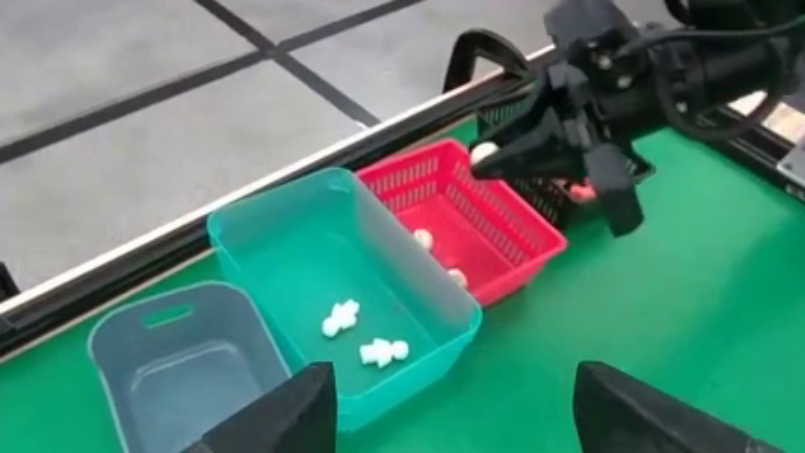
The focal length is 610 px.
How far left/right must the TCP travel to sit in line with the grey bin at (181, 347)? left 16.7cm
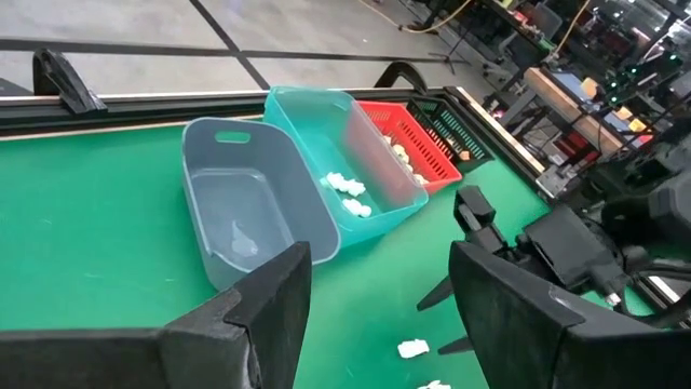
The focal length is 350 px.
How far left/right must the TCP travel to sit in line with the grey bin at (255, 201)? left 10.4cm
